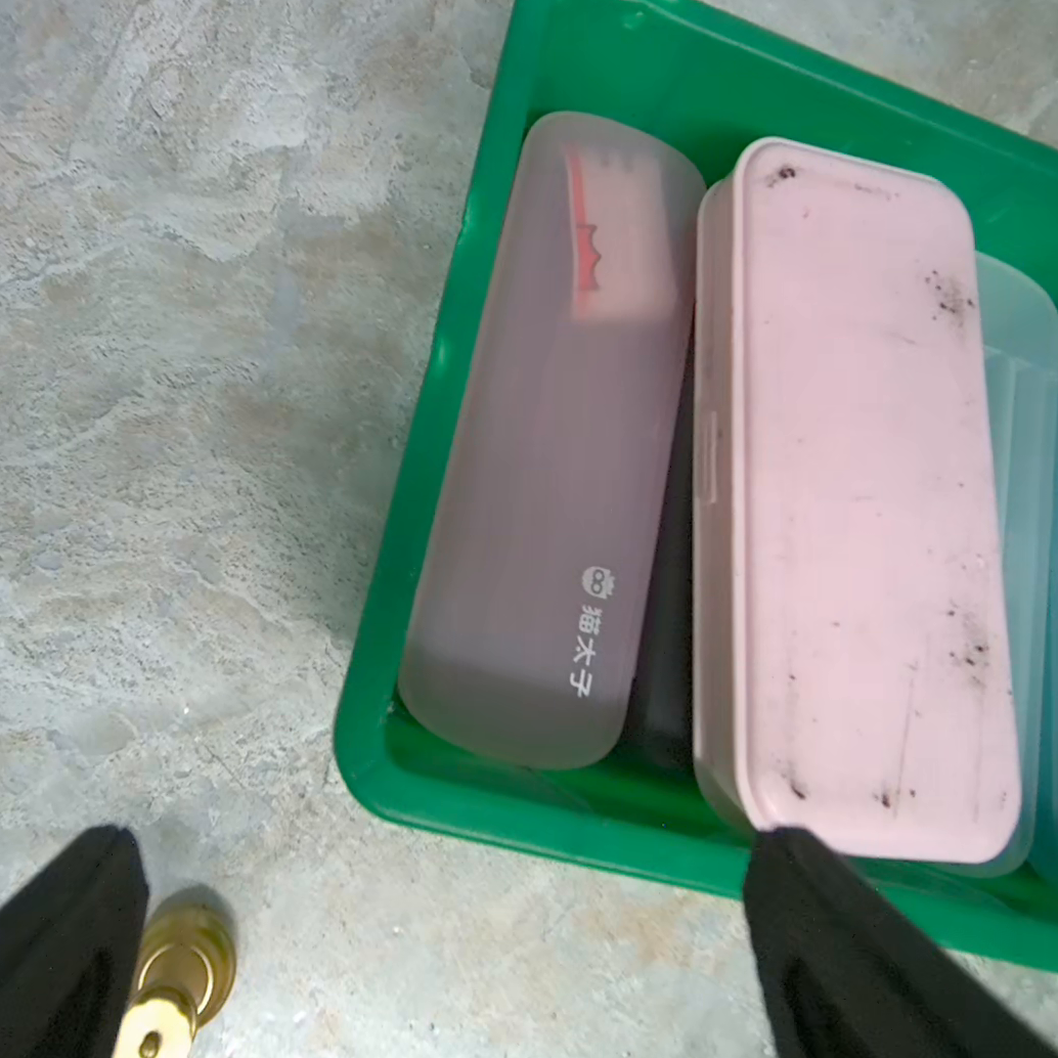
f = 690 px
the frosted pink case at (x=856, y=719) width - 3.8 inches
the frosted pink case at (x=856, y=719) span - 8.2 inches
